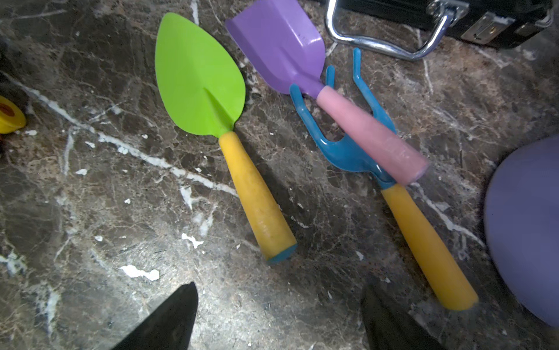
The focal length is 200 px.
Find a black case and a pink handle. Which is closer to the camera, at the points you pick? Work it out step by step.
Black case: at (402, 11), depth ≈ 19.1 cm
Pink handle: at (404, 163), depth ≈ 14.6 cm
Comparison: 14.6 < 19.1
Closer: pink handle
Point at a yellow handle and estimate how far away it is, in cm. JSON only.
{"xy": [457, 295], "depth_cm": 14.8}
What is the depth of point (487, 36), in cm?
19.1
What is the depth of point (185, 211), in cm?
16.5
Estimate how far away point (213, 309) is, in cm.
15.6
